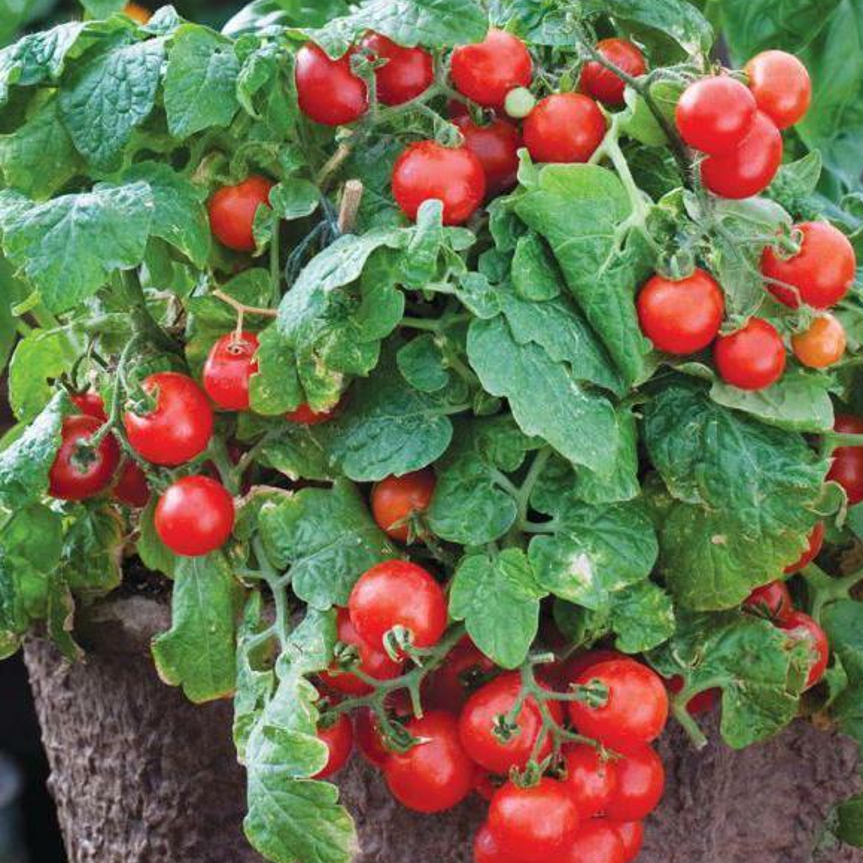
Q1. distance camera the green leaf near x=200, y=629
Tell me briefly.
A1. Estimated at 68.0 cm.

Q2. How about the green leaf near x=200, y=629, does it exceed 1 cm across?
A2. Yes.

Q3. The ripe tomato near x=398, y=604 — how wide is it in reality? Tell me briefly.
A3. Approximately 2.8 cm.

Q4. How long would a straight line from the ripe tomato near x=398, y=604 to the green leaf near x=200, y=629 be? Tell me briefly.
A4. 7.9 cm

Q5. camera to the ripe tomato near x=398, y=604 distance pls
Answer in a sentence.
A5. It's about 63.1 cm away.

